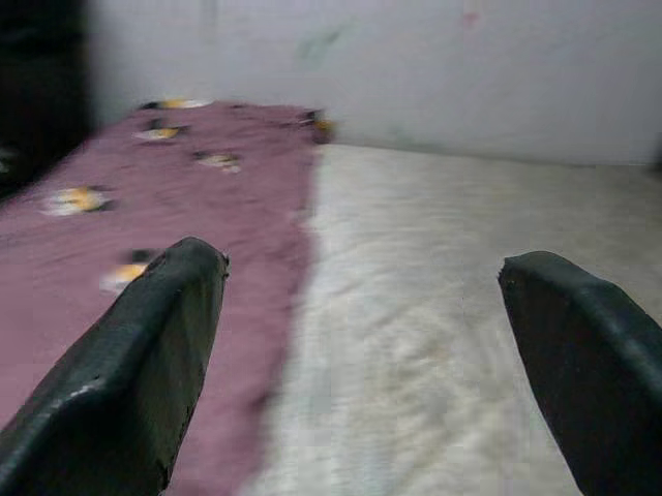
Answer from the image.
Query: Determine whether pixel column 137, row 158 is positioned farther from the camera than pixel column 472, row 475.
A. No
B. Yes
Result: B. Yes
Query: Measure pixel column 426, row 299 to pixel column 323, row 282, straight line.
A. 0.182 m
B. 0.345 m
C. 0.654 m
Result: A. 0.182 m
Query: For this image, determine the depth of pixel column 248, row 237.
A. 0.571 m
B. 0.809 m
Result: B. 0.809 m
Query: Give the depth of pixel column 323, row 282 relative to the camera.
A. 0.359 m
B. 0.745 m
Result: B. 0.745 m
